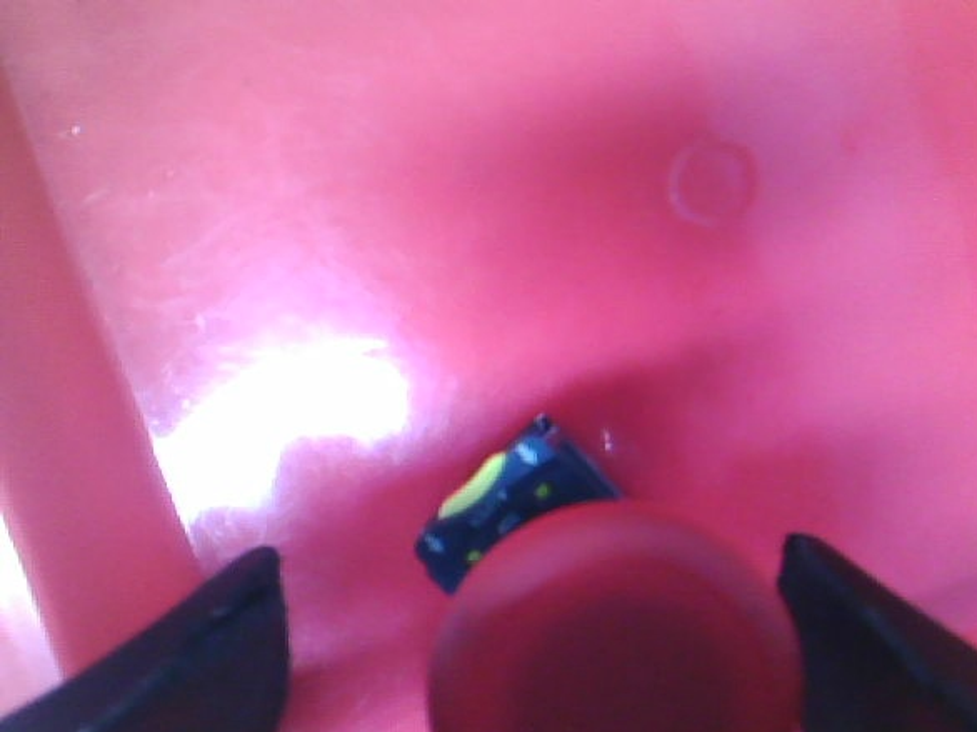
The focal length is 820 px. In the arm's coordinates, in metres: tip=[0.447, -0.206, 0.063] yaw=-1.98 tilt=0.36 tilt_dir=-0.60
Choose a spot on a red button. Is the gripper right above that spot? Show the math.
Red button: pixel (607, 659)
Where the gripper would land: (549, 606)
Gap right in the image ~ 0.002 m
Gap up in the image ~ 0.004 m
Image right, in the arm's axes = (cos(yaw), sin(yaw)) = (cos(-1.98), sin(-1.98)) = (-0.398, -0.917)
Image up, in the arm's axes = (-sin(yaw), cos(yaw)) = (0.917, -0.398)
Move = gap right * image right + gap up * image up = 0.002 * (-0.398, -0.917) + 0.004 * (0.917, -0.398) = (0.003, -0.003) m
Goal = tip + move = (0.447, -0.206) + (0.003, -0.003) = (0.450, -0.209) m
Length of the move = sqrt(0.003**2 + (-0.003)**2) = 0.004 m
Lined up (within 0.02 m)? 0.004 < 0.02, so yes
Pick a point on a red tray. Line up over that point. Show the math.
Red tray: pixel (501, 217)
Where the gripper would land: (549, 606)
Gap right in the image ~ -0.005 m
Gap up in the image ~ 0.063 m
Image right, in the arm's axes = (cos(yaw), sin(yaw)) = (cos(-1.98), sin(-1.98)) = (-0.398, -0.917)
Image up, in the arm's axes = (-sin(yaw), cos(yaw)) = (0.917, -0.398)
Move = gap right * image right + gap up * image up = -0.005 * (-0.398, -0.917) + 0.063 * (0.917, -0.398) = (0.060, -0.020) m
Goal = tip + move = (0.447, -0.206) + (0.060, -0.020) = (0.507, -0.226) m
Length of the move = sqrt(0.060**2 + (-0.020)**2) = 0.063 m
Already lined up (within 0.02 m)? 0.063 >= 0.02, so no
